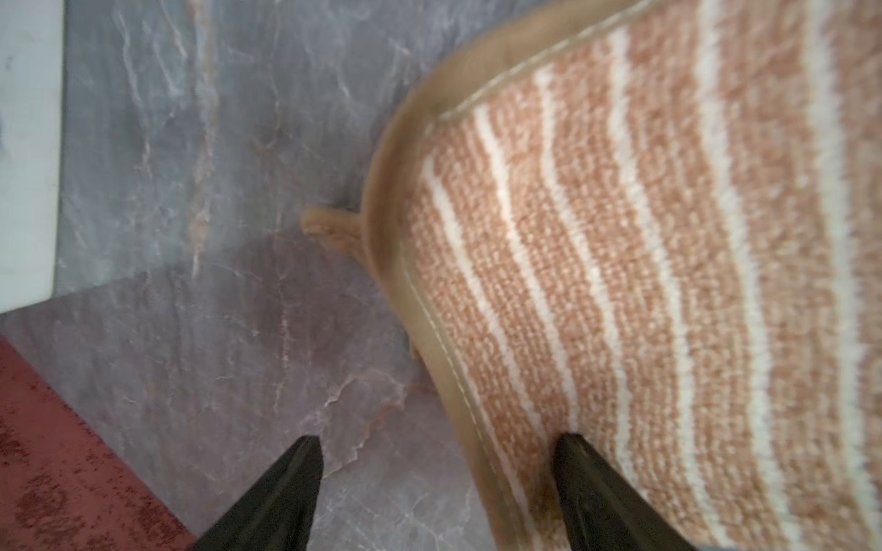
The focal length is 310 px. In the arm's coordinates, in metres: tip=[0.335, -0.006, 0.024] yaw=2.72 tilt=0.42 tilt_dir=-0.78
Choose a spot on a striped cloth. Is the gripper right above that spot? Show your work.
Striped cloth: pixel (641, 211)
Spot straight below the gripper: (446, 430)
Offset right in the image ≈ 0.042 m
Offset up in the image ≈ 0.069 m
Image right, in the arm's axes = (cos(yaw), sin(yaw)) = (cos(2.72), sin(2.72)) = (-0.912, 0.409)
Image up, in the arm's axes = (-sin(yaw), cos(yaw)) = (-0.409, -0.912)
Move = offset right × image right + offset up × image up = 0.042 × (-0.912, 0.409) + 0.069 × (-0.409, -0.912) = (-0.067, -0.046) m
Target = tip + move = (0.335, -0.006) + (-0.067, -0.046) = (0.268, -0.052) m
Distance to move = √((-0.067)² + (-0.046)²) = 0.081 m
Lined up (within 0.02 m)? 0.081 ≥ 0.02, so no
